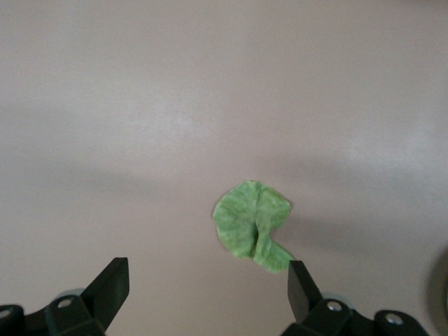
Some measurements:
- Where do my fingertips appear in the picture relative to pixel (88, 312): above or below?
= above
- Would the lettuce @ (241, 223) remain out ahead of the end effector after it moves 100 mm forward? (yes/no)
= yes
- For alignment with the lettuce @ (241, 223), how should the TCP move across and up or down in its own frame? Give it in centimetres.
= right 3.1, down 3.1
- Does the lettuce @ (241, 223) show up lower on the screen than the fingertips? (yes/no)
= no
